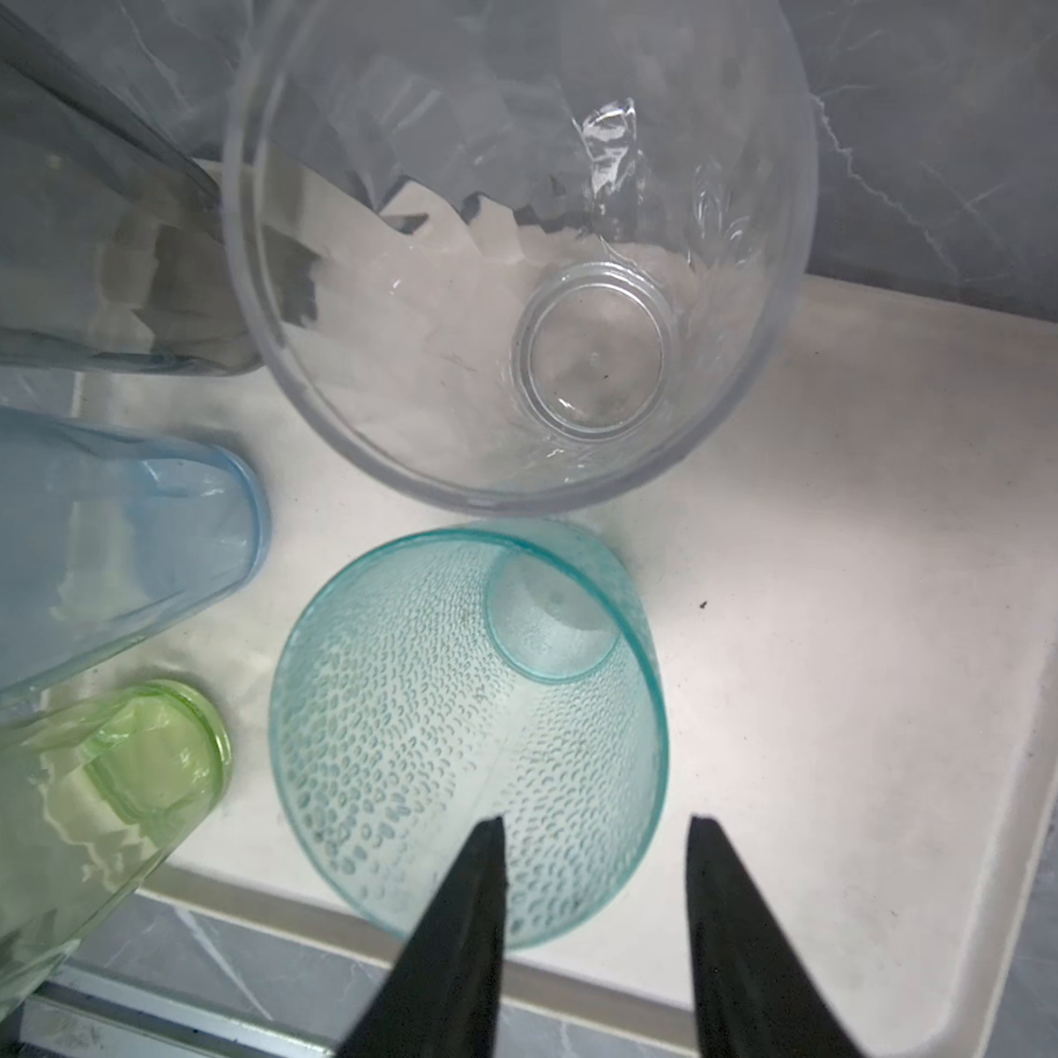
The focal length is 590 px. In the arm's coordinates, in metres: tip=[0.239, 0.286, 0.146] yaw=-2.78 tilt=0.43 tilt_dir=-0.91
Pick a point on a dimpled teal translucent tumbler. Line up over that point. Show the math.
Dimpled teal translucent tumbler: at (440, 733)
Going straight down, the gripper lands at: (630, 632)
Gap right in the picture ≈ -0.050 m
Gap up in the picture ≈ -0.013 m
Picture right, in the arm's axes = (cos(yaw), sin(yaw)) = (cos(-2.78), sin(-2.78)) = (-0.935, -0.354)
Picture up, in the arm's axes = (-sin(yaw), cos(yaw)) = (0.354, -0.935)
Move = gap right × picture right + gap up × picture up = -0.050 × (-0.935, -0.354) + (-0.013) × (0.354, -0.935) = (0.042, 0.030) m
New position = tip + move = (0.239, 0.286) + (0.042, 0.030) = (0.281, 0.316) m
Distance to move = √(0.042² + 0.030²) = 0.052 m
Lined up before moving (within 0.02 m)? 0.052 ≥ 0.02, so no
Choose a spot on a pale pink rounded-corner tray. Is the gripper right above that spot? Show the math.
Pale pink rounded-corner tray: at (897, 548)
Going straight down, the gripper lands at: (630, 632)
Gap right in the picture ≈ 0.095 m
Gap up in the picture ≈ 0.031 m
Picture right, in the arm's axes = (cos(yaw), sin(yaw)) = (cos(-2.78), sin(-2.78)) = (-0.935, -0.354)
Picture up, in the arm's axes = (-sin(yaw), cos(yaw)) = (0.354, -0.935)
Move = gap right × picture right + gap up × picture up = 0.095 × (-0.935, -0.354) + 0.031 × (0.354, -0.935) = (-0.078, -0.063) m
New position = tip + move = (0.239, 0.286) + (-0.078, -0.063) = (0.161, 0.223) m
Distance to move = √((-0.078)² + (-0.063)²) = 0.100 m
Lined up (within 0.02 m)? 0.100 ≥ 0.02, so no
